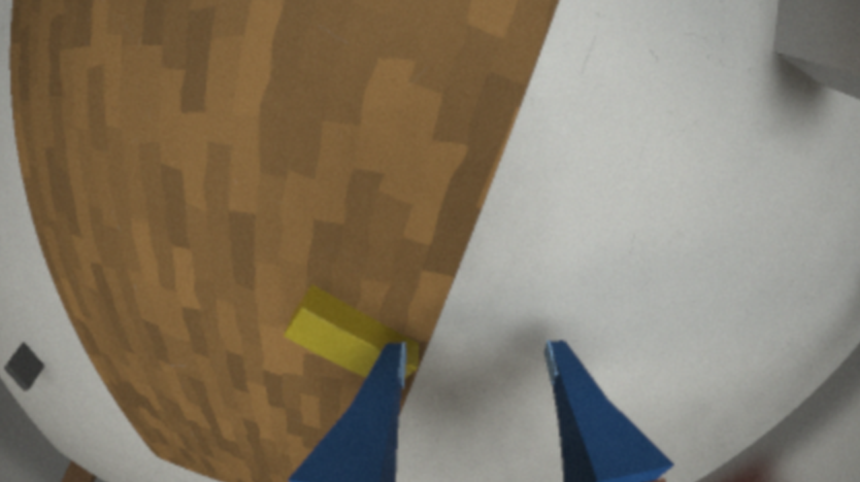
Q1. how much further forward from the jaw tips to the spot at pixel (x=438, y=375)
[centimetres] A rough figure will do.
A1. Estimated 2 cm.

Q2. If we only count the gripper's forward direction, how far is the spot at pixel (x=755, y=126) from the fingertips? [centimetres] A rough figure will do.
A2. About 3 cm, forward only.

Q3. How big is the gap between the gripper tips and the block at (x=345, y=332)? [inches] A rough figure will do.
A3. About 2 in straight-line.

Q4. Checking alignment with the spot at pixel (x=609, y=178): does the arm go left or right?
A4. Right for the spot at pixel (x=609, y=178).

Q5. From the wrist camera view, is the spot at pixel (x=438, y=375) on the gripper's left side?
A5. yes

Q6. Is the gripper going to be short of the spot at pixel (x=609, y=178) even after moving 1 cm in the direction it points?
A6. yes

